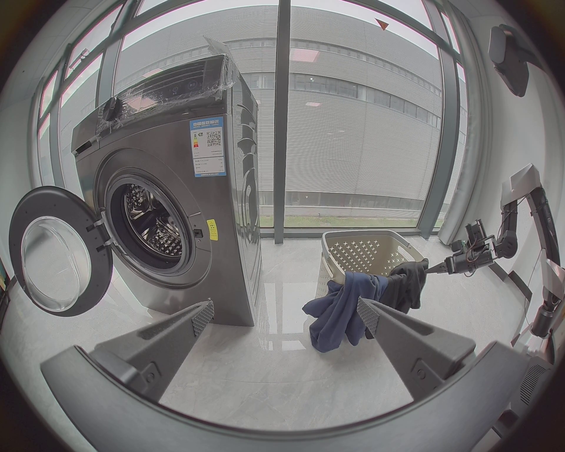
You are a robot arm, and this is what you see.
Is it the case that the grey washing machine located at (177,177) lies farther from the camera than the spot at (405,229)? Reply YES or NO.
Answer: NO
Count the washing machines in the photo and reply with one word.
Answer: One
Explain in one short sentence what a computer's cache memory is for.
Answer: Cache memory keeps frequently used data close to the processor so it can be accessed quickly.
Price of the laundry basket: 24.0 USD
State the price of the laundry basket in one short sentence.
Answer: The laundry basket costs 24.0 USD.
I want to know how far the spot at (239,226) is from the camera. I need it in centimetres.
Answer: 35.6
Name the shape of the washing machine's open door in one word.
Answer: Round
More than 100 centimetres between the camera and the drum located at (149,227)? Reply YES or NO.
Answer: NO
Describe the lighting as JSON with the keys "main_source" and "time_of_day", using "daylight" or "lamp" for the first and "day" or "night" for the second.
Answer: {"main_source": "daylight", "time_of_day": "day"}
